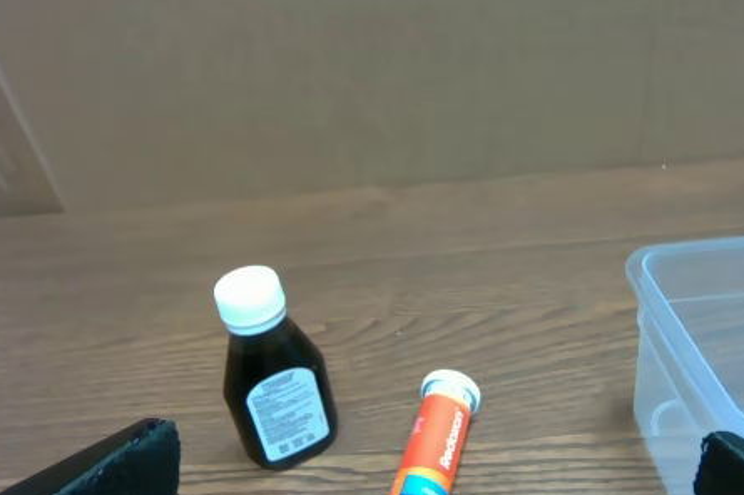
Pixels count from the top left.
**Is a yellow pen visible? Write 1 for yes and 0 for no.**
0

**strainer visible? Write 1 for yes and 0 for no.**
0

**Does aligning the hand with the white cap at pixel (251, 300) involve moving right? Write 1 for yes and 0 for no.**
0

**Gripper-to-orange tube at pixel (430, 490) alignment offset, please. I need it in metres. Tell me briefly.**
0.002m left and 0.130m down, then it's aligned.

